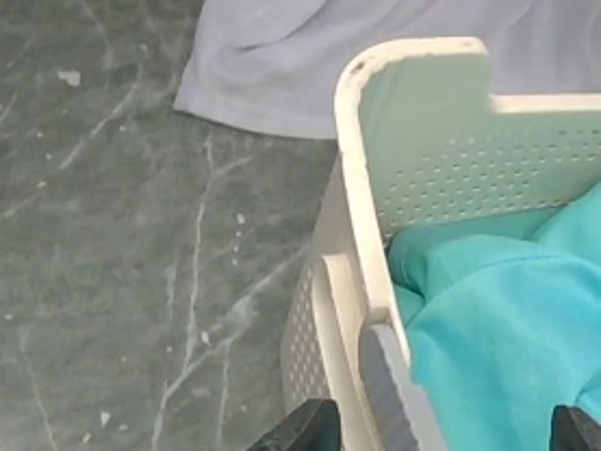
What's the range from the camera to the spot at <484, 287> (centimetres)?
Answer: 37.2 cm
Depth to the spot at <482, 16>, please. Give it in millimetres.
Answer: 652 mm
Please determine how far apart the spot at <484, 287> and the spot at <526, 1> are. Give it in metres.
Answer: 0.361 m
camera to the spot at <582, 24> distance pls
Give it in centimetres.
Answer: 67.6 cm
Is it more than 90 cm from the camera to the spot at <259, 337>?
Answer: no
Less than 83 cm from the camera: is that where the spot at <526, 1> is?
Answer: yes
